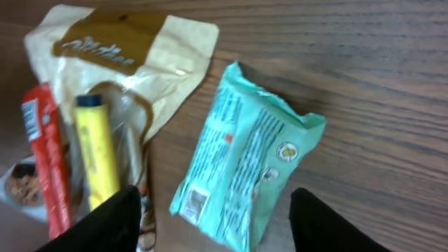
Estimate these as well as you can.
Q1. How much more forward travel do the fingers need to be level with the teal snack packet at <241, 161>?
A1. about 6.9 cm

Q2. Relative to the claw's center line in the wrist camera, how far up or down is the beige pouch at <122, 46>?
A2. up 2.6 cm

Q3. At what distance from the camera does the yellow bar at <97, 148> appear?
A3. about 18.8 cm

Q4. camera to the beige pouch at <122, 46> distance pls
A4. about 19.9 cm

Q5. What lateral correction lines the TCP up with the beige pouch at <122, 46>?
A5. left 7.2 cm

